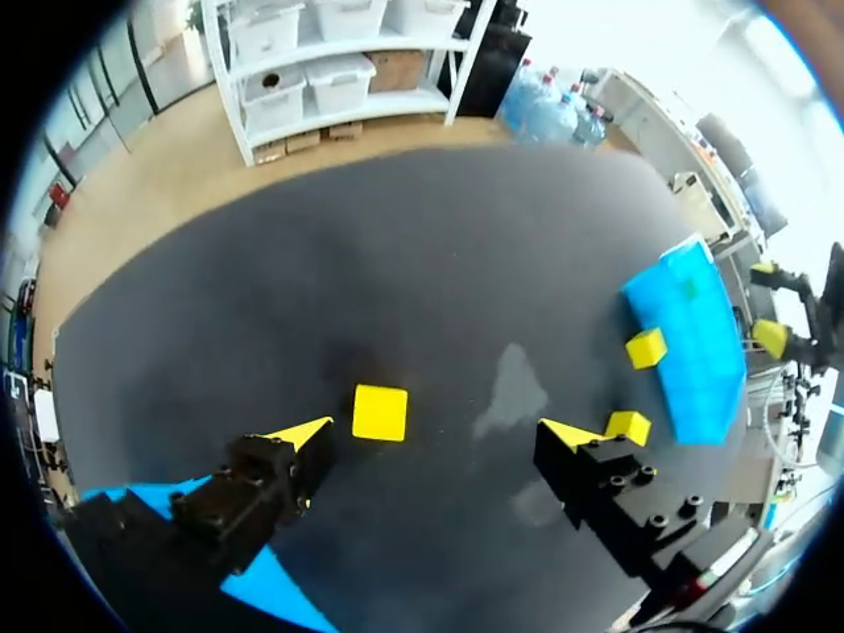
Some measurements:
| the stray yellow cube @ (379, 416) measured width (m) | 0.031 |
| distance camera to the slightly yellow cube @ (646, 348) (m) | 0.215 |
